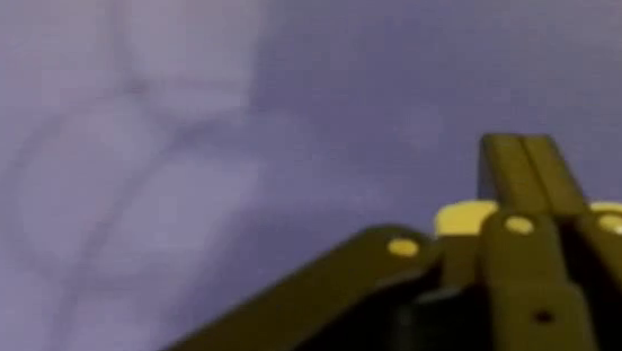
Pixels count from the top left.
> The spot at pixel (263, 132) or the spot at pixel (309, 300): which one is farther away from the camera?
the spot at pixel (263, 132)
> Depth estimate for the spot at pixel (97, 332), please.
26.6 cm
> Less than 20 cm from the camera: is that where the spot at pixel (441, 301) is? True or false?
true
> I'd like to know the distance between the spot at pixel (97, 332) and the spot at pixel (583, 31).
20.6 cm
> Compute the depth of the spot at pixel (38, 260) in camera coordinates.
29.0 cm
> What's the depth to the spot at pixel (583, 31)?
31.3 cm
